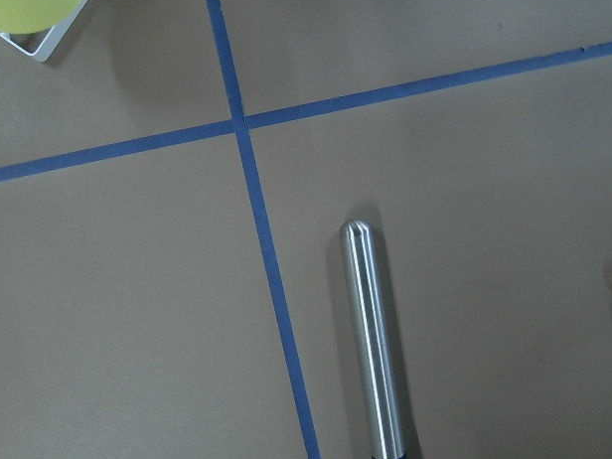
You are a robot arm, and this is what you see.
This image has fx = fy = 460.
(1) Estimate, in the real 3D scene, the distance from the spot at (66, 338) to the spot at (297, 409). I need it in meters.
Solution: approx. 0.178 m
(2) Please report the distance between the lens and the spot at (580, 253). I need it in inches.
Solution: approx. 13.9 in
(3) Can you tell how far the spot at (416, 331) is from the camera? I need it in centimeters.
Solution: approx. 34.8 cm
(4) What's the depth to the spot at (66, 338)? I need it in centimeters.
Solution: approx. 33.6 cm
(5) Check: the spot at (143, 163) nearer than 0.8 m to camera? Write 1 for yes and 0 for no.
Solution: 1
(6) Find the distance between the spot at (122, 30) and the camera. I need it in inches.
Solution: approx. 13.1 in
